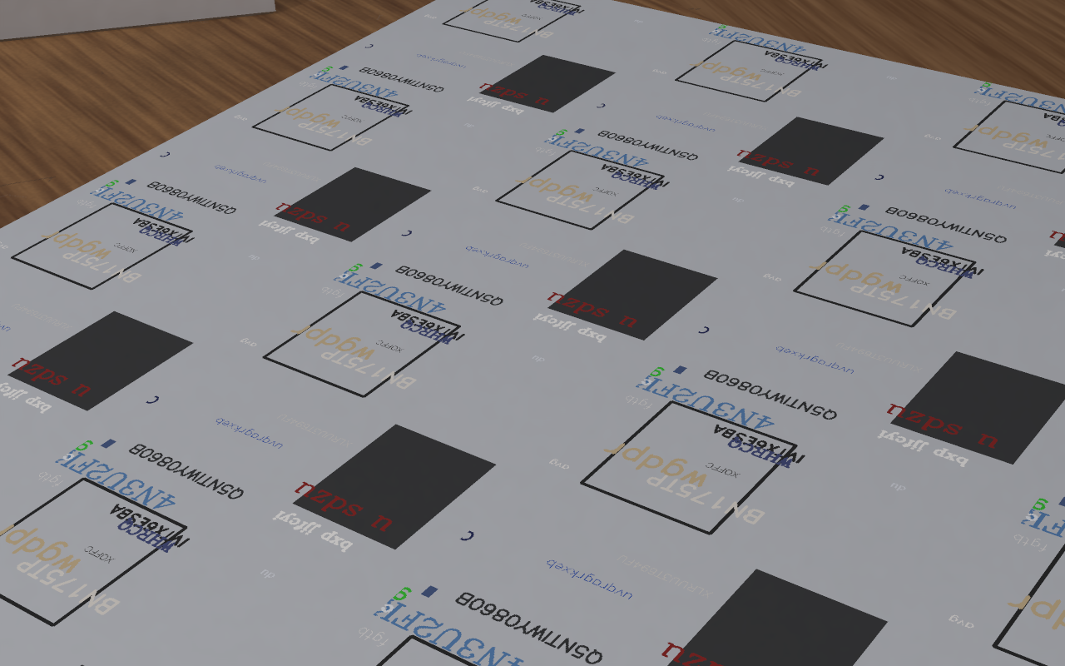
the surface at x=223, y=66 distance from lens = 38.4 cm.
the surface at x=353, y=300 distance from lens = 29.5 cm.
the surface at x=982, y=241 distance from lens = 30.2 cm.
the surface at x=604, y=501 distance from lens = 24.5 cm.
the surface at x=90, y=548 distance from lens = 24.2 cm.
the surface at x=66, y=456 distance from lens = 26.1 cm.
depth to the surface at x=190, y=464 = 25.7 cm.
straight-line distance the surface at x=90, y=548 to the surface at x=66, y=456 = 2.4 cm.
